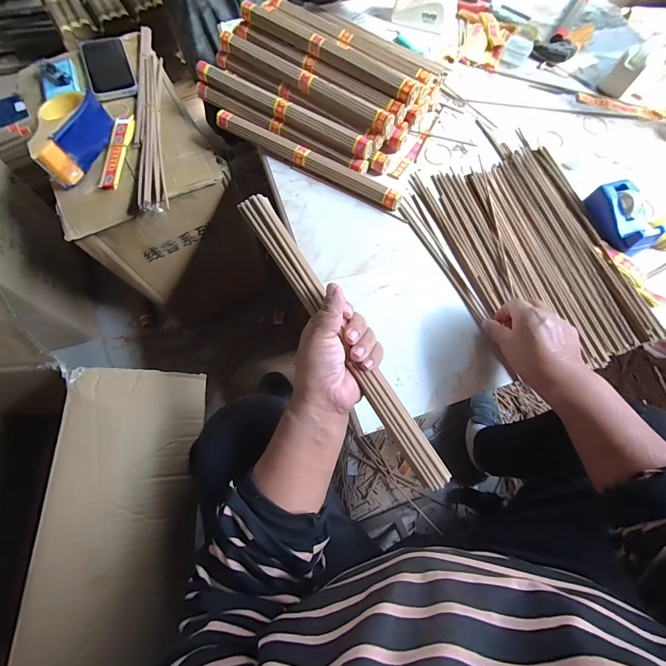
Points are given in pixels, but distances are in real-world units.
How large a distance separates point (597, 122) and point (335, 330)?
62.6 centimetres

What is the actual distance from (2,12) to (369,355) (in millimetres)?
1691

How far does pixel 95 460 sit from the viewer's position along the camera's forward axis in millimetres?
380

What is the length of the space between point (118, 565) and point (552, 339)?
0.531m

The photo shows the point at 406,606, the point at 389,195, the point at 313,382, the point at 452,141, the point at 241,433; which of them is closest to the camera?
the point at 406,606

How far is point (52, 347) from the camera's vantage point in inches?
27.83

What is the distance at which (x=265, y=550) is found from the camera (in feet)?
0.844

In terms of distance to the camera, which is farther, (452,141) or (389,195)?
(452,141)

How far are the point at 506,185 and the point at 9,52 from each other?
1746mm

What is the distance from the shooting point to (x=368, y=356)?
11.32 inches

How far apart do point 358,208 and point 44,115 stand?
506 millimetres

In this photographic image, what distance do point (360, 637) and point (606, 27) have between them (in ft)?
3.378

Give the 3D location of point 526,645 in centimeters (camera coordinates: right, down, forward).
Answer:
(10.5, 17.0, 17.6)

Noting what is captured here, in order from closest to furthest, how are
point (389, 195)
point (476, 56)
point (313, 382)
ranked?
point (313, 382)
point (389, 195)
point (476, 56)

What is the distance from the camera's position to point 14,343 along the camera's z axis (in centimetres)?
36.3

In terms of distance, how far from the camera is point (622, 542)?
0.278m

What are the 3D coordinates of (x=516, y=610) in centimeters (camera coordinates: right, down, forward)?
(11.1, 16.7, 19.4)

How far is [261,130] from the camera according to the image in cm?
49.9

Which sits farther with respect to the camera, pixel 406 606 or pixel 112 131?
pixel 112 131

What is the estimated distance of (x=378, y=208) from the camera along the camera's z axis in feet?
1.556

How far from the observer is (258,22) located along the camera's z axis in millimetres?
506

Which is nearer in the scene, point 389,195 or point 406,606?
point 406,606

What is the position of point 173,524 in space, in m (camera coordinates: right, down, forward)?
(-0.200, 0.240, 0.403)
